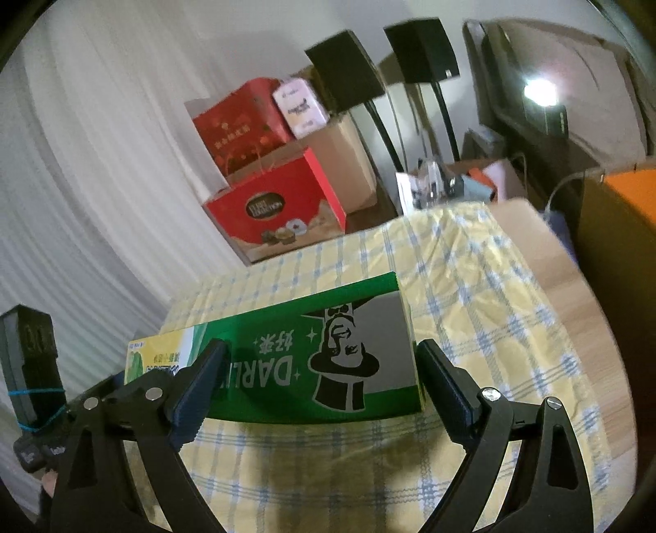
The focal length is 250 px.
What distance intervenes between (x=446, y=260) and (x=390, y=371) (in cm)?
17.0

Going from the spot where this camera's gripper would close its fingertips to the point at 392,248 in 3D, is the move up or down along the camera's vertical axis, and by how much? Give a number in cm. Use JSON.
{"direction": "up", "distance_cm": 6.2}

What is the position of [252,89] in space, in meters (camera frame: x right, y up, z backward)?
(-0.175, 0.460, -0.500)

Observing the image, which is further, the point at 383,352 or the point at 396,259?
the point at 396,259

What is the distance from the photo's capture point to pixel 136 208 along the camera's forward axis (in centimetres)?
41.2

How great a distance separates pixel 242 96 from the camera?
510mm

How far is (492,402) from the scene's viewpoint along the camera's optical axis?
0.195 ft

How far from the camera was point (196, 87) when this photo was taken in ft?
2.085

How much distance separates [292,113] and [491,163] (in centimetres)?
56.1

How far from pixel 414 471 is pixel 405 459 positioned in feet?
0.035

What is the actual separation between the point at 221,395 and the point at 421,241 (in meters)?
0.231

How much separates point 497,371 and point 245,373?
155 millimetres

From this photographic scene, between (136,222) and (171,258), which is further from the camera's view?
(171,258)

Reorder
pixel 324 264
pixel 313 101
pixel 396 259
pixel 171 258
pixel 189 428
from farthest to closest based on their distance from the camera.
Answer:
pixel 313 101 → pixel 171 258 → pixel 324 264 → pixel 396 259 → pixel 189 428

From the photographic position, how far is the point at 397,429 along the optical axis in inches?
5.36

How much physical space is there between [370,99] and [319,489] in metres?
0.773

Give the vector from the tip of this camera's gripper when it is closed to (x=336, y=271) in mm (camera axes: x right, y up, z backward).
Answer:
(15, 38, -150)

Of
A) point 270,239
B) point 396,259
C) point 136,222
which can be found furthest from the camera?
point 270,239

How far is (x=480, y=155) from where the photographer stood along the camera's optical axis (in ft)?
2.278

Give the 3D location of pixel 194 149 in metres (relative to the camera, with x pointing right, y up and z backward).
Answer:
(-0.356, 0.343, -0.585)

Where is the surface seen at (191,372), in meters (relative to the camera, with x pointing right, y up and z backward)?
(-0.048, -0.037, -0.079)

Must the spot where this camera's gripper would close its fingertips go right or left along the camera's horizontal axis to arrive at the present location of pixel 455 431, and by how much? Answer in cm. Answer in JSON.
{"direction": "right", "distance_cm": 4.3}

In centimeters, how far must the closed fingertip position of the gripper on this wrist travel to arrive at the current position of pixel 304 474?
10.6

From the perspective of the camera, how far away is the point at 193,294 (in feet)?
1.346

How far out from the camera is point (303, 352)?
0.322 feet

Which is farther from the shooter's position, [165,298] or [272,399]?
[165,298]

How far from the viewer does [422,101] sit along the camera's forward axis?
0.734m
